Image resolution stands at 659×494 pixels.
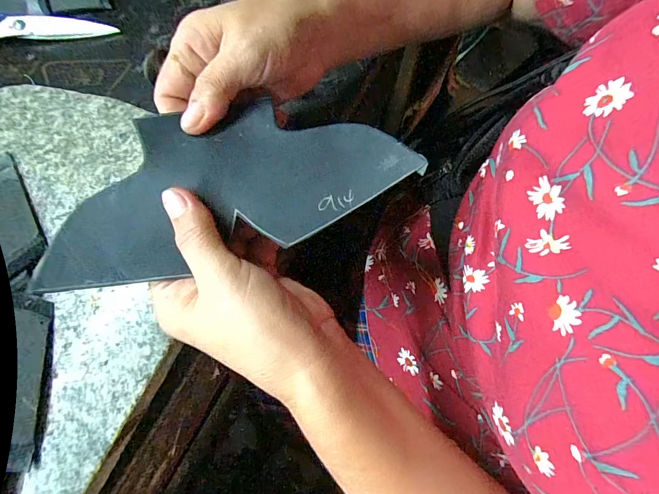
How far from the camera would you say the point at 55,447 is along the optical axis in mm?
198

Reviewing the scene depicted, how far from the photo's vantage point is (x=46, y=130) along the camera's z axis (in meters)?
0.272

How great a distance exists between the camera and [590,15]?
0.234 meters

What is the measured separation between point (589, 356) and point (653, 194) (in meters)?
0.075

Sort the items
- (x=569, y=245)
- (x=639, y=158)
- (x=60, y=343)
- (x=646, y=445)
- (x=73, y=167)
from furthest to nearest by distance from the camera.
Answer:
(x=73, y=167)
(x=60, y=343)
(x=569, y=245)
(x=639, y=158)
(x=646, y=445)

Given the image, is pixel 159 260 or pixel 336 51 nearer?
pixel 159 260

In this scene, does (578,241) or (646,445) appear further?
(578,241)

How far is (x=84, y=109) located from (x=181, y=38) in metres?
0.137

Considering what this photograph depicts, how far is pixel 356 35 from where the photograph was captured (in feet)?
0.794

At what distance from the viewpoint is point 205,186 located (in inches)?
7.63

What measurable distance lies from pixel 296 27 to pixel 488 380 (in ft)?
0.766

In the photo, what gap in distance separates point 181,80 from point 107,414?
0.194 meters

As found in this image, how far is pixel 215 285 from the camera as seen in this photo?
0.165 meters

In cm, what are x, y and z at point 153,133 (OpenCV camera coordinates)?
(-9.7, -6.3, 19.6)

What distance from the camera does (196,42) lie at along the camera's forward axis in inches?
7.76

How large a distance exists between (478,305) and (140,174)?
0.219 metres

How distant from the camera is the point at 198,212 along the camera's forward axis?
179 millimetres

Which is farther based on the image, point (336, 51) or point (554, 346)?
point (336, 51)

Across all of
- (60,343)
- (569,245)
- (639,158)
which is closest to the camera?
(639,158)

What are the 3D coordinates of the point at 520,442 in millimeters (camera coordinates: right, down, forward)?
(97, 99, 181)

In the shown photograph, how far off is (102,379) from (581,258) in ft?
0.881

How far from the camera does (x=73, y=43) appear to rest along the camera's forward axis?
1.072 feet

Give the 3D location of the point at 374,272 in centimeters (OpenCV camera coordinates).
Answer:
(4.1, 2.4, 32.8)
